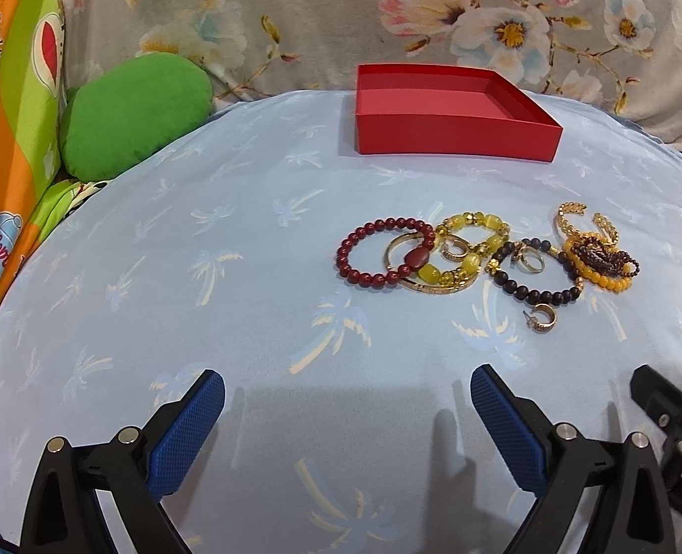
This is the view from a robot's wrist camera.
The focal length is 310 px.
[INFO] nearer the camera, the green cushion at (134, 115) or the surface at (331, 504): the surface at (331, 504)
[INFO] distance from camera to the empty red box at (449, 135): 28.1 centimeters
[INFO] the surface at (456, 395) depth: 12.6 centimeters
[INFO] straight-line distance the light blue palm-print cloth at (255, 236) to the green cushion at (134, 115): 43.5 centimeters
[INFO] lens-to-light blue palm-print cloth at (255, 236) distance: 22.1 centimeters
[INFO] the surface at (502, 449) camera distance: 7.7 centimeters
[INFO] the surface at (287, 64) rearward offset from the surface at (272, 22): 8.6 centimeters
